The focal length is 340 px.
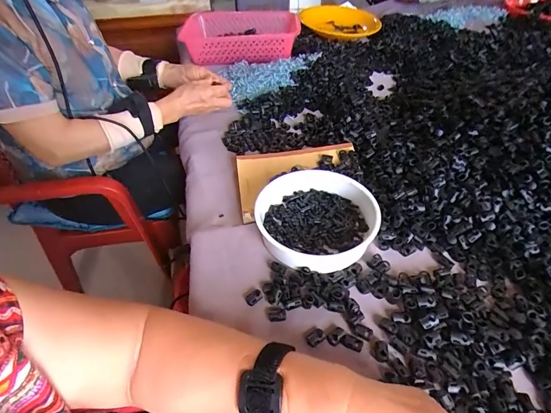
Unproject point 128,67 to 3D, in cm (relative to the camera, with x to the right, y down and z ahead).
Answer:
(-32.9, -31.1, 75.2)

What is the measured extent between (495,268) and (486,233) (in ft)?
0.153

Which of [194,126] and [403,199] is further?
[194,126]

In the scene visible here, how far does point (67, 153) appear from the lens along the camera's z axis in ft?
1.829

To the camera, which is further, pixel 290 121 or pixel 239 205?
pixel 290 121

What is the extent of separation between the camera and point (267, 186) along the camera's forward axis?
484mm

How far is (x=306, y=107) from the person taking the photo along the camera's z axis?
0.717 metres

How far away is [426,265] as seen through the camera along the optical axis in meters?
0.445

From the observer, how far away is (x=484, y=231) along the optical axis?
17.59 inches

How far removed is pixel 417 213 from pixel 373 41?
65.4cm

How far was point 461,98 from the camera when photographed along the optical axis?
597 mm

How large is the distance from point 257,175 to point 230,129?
6.24 inches

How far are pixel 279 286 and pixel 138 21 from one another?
1.311 meters

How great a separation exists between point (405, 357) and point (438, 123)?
1.378ft

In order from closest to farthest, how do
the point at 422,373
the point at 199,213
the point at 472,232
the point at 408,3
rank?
the point at 422,373 → the point at 472,232 → the point at 199,213 → the point at 408,3

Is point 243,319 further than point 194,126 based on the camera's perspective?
No

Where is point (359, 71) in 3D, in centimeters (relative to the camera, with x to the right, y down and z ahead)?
(20.3, -32.8, 81.7)

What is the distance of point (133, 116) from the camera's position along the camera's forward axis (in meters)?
0.620

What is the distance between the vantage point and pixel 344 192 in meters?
0.512

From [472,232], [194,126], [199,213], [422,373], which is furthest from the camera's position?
[194,126]

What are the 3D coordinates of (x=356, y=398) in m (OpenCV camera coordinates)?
(0.062, 0.148, 0.258)

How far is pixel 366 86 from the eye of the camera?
785 millimetres

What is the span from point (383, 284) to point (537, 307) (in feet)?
0.565
